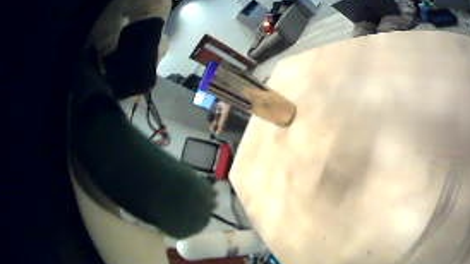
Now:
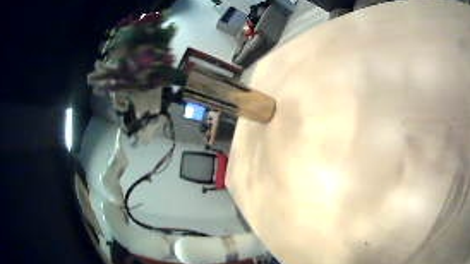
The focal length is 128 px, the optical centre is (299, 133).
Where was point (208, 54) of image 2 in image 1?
[224, 43]
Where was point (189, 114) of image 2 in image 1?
[199, 100]
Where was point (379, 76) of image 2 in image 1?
[400, 104]
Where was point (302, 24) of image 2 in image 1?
[323, 28]
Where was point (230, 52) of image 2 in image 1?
[247, 45]
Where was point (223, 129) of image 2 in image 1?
[231, 121]
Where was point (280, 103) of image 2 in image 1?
[300, 110]
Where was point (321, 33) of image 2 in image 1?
[348, 49]
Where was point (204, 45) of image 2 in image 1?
[222, 34]
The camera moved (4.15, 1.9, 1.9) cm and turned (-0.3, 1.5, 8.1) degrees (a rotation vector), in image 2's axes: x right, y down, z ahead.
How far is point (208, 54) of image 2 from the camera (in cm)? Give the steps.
In image 1: (224, 43)
Lens distortion: too large to triangulate
Depth by eye ~ 279.3 cm
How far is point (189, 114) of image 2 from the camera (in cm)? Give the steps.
In image 1: (199, 100)
Lens distortion: too large to triangulate
Depth by eye ~ 158.4 cm
